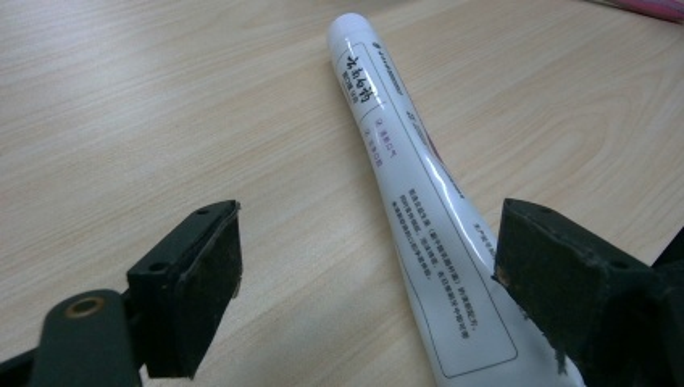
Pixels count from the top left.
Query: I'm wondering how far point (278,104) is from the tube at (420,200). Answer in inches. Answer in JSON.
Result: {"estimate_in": 3.9}
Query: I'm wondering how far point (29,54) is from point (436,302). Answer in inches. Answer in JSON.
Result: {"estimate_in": 9.6}
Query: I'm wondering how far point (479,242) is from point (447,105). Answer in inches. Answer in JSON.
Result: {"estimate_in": 4.5}
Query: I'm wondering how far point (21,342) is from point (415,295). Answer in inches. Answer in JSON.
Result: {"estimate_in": 5.1}
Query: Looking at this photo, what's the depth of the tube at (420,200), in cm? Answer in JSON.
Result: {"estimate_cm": 13.2}
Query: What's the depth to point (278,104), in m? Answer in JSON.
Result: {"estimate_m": 0.188}
